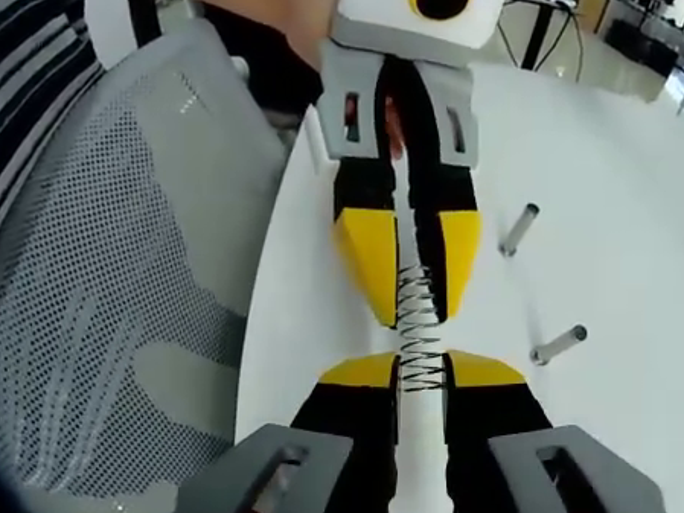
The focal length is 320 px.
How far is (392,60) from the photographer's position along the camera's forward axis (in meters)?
0.141

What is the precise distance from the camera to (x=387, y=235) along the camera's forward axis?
4.93 inches

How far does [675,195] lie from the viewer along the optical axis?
0.901 ft

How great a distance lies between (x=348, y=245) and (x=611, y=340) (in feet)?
0.804

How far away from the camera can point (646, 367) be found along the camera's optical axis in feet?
0.577

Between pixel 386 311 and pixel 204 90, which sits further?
pixel 204 90

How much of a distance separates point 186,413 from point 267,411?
6.7 centimetres

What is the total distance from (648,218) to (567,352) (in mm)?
236

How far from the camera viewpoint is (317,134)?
13.5 centimetres

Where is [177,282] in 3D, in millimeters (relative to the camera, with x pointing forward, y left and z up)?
(217, 123, -22)

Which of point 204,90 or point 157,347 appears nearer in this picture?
point 157,347

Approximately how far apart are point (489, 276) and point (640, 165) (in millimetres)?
352

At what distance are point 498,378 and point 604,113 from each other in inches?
22.40

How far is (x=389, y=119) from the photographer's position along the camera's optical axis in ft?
0.555

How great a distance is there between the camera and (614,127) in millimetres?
357

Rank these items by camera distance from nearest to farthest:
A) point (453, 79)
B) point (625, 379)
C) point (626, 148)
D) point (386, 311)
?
point (386, 311) → point (453, 79) → point (625, 379) → point (626, 148)

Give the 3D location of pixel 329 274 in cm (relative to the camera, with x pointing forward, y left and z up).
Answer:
(25.3, 1.0, -1.4)

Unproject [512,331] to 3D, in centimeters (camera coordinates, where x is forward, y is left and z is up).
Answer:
(21.6, -12.6, -6.1)

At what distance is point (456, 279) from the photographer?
127 millimetres

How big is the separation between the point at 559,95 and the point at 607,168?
18.6cm

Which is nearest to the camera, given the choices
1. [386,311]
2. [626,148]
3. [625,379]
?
[386,311]

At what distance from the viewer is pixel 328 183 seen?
0.997 ft

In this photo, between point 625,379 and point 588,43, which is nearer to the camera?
point 625,379
